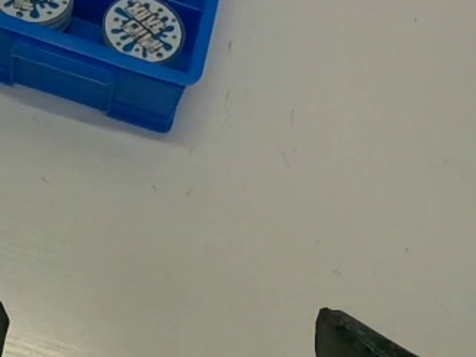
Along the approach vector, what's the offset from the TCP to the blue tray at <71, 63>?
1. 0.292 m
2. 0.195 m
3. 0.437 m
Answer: 1. 0.292 m
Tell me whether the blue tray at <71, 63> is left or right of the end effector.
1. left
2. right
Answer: 1. left
